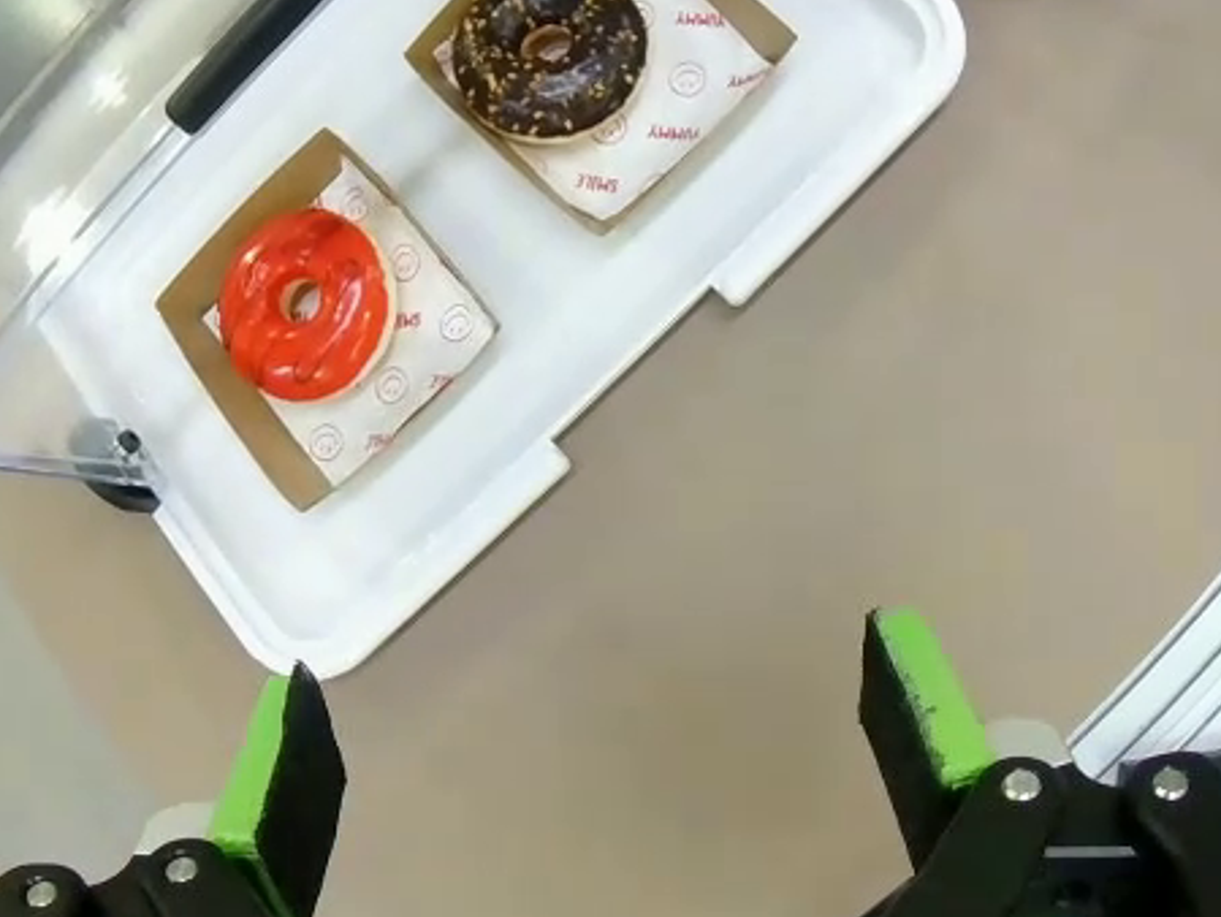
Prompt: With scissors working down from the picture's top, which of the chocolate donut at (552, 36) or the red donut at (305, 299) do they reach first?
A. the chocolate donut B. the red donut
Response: A.

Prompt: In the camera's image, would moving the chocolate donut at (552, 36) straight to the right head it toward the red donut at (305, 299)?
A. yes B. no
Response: B.

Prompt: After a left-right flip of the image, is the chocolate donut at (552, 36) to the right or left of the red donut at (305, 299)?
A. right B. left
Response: B.

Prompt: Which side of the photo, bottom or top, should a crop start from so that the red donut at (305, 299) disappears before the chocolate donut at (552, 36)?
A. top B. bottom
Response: B.

